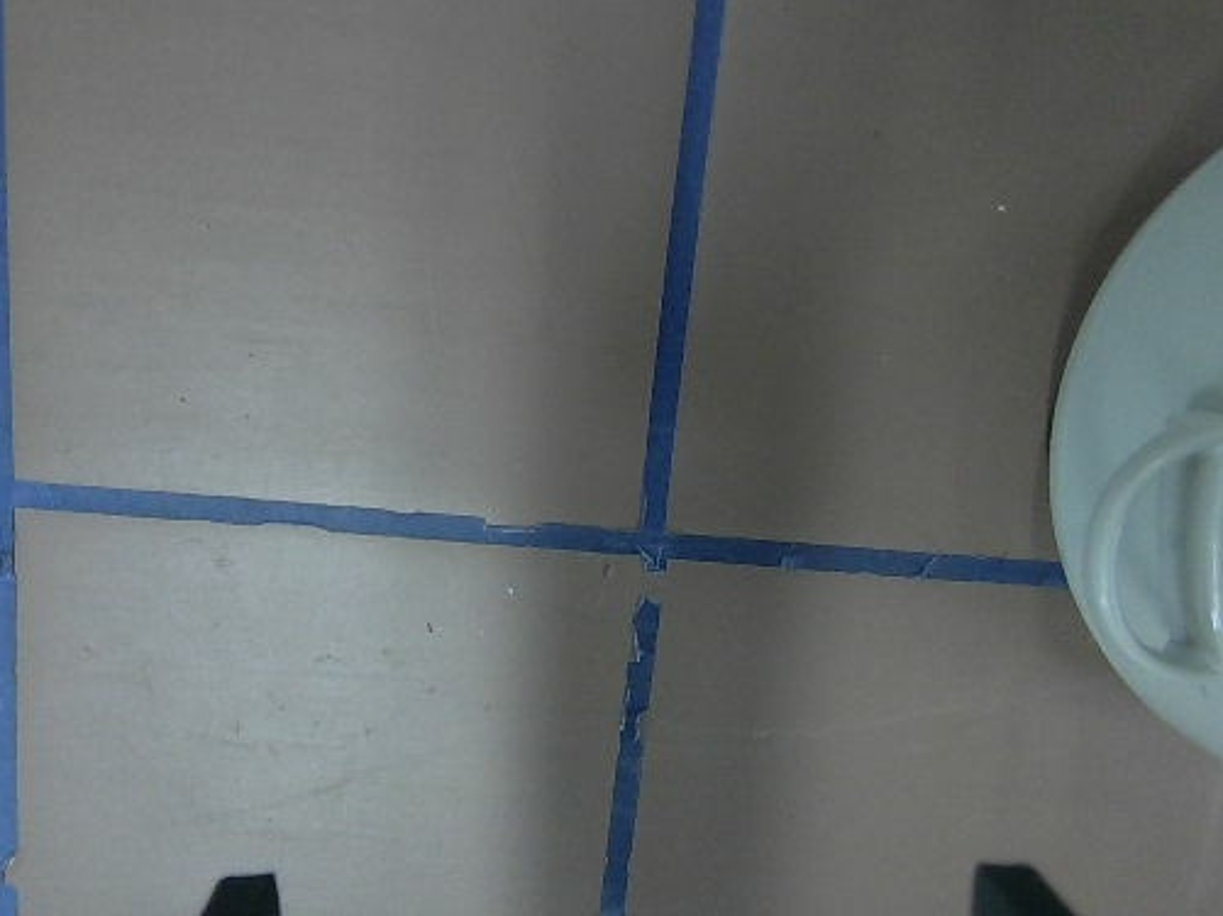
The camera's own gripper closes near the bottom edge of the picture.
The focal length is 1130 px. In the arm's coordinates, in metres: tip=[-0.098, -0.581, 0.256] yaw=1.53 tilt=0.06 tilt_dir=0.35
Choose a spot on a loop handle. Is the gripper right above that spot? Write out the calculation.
Loop handle: pixel (1170, 572)
Spot straight below the gripper: (550, 526)
Error right in the image ≈ 0.167 m
Error up in the image ≈ 0.006 m, after correcting for the viewing angle (in raw pixels, the point is below the landing spot)
Image right, in the arm's axes = (cos(yaw), sin(yaw)) = (cos(1.53), sin(1.53)) = (0.041, 0.999)
Image up, in the arm's axes = (-sin(yaw), cos(yaw)) = (-0.999, 0.041)
Move = error right × image right + error up × image up = 0.167 × (0.041, 0.999) + 0.006 × (-0.999, 0.041) = (0.001, 0.167) m
New position = tip + move = (-0.098, -0.581) + (0.001, 0.167) = (-0.097, -0.414) m
Distance to move = √(0.001² + 0.167²) = 0.167 m
Lined up (within 0.02 m)? 0.167 ≥ 0.02, so no
